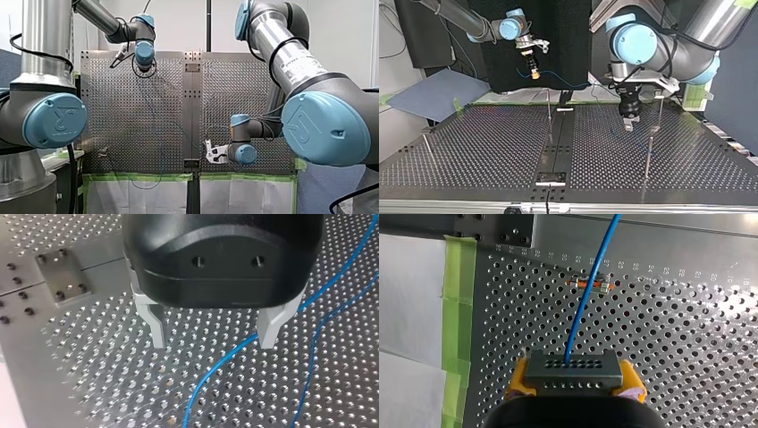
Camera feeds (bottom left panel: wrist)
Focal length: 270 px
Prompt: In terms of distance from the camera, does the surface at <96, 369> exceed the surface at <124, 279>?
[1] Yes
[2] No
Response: 2

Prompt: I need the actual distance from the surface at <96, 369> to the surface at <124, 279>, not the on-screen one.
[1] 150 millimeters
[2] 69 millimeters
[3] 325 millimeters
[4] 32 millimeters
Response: 1

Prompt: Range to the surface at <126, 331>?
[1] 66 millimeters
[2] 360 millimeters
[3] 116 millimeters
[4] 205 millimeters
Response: 2

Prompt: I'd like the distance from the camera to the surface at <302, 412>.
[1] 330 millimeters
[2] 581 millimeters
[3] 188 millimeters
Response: 1

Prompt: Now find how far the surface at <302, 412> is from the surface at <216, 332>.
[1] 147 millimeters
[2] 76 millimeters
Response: 1

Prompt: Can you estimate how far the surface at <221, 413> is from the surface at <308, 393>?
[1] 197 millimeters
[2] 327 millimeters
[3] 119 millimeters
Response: 3

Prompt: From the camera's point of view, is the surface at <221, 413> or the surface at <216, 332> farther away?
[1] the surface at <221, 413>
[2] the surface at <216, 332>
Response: 2

